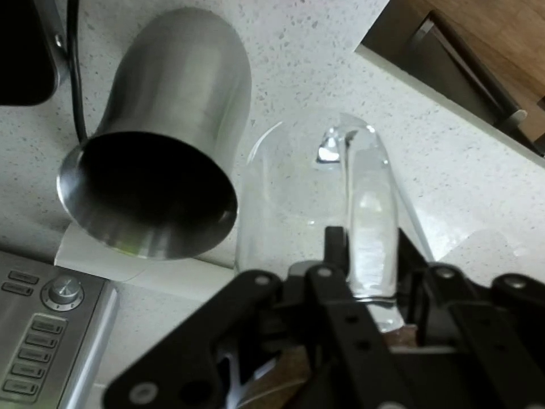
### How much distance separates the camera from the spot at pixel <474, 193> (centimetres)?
about 40.3 cm

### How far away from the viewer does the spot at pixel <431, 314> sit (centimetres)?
about 11.5 cm

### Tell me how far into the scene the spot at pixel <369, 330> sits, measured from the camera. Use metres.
about 0.092 m

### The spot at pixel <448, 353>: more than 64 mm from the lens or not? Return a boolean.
true

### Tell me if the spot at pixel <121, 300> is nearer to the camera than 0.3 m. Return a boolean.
false

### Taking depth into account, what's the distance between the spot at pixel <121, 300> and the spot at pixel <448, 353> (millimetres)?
about 485 mm

